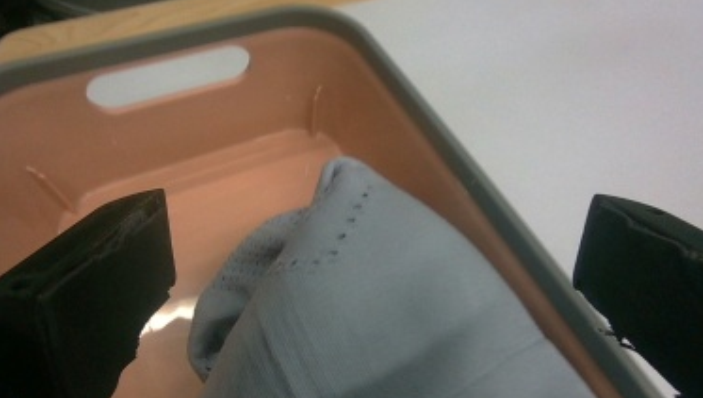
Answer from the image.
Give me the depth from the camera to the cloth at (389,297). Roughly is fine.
120 millimeters
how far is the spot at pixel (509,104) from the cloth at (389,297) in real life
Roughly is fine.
249 millimeters
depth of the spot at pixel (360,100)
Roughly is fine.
227 millimeters
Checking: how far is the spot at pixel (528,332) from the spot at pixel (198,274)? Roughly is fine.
163 millimeters
